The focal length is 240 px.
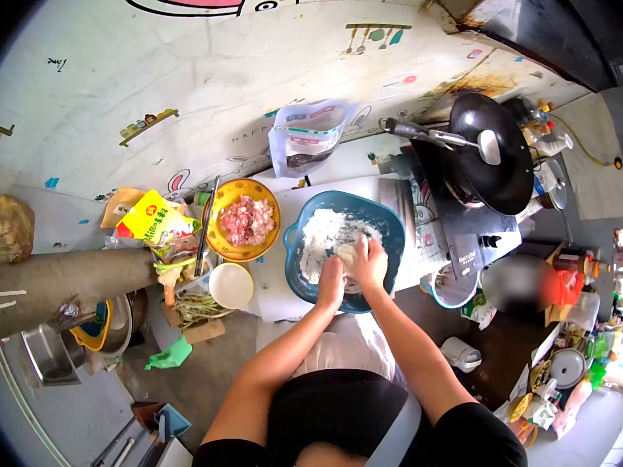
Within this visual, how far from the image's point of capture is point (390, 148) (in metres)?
0.637

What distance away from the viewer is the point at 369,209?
556 mm

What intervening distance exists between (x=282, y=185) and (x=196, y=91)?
0.396 metres

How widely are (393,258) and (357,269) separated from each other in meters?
0.125

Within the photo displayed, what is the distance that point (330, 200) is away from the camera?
0.559 metres

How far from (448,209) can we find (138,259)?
0.794m

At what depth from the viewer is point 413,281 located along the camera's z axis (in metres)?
0.614

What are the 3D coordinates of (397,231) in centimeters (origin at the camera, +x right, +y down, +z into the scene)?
(20.0, -0.7, 53.5)

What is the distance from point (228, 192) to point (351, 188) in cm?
30.2

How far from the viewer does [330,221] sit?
59.8 centimetres

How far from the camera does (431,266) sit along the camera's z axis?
0.634m

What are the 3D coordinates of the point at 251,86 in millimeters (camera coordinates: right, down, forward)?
(-80, -195, 267)

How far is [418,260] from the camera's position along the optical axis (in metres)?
0.626

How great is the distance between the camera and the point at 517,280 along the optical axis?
0.939 m

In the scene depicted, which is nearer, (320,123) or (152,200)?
(152,200)

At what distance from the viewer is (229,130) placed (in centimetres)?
36.3

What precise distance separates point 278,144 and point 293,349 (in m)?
0.357

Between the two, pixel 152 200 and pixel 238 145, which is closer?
pixel 152 200

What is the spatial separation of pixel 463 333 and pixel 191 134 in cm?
173.4

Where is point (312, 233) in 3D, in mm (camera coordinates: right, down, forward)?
(3, 0, 590)

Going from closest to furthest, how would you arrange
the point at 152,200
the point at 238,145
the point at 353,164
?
the point at 152,200
the point at 238,145
the point at 353,164

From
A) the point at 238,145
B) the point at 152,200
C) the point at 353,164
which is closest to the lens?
the point at 152,200
